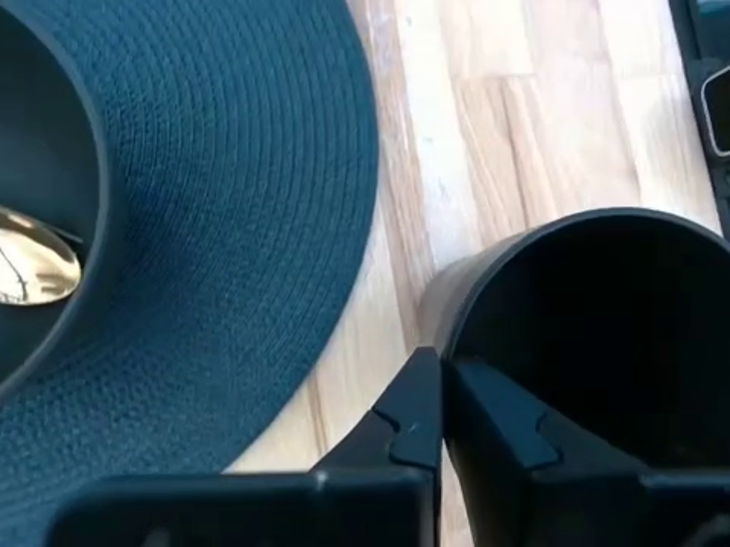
The depth at the spot at pixel (723, 170) is 10 inches.
The spot at pixel (723, 170) and the spot at pixel (449, 82) are 6 inches apart.
The camera sees the spot at pixel (362, 47) at a depth of 9 inches.
By my estimate, the spot at pixel (199, 22) is 9 inches from the camera.
The real-world distance between the spot at pixel (513, 221) and the spot at pixel (362, 47) is approximately 4 inches.
The distance between the lens and the spot at pixel (228, 325) is 8 inches.
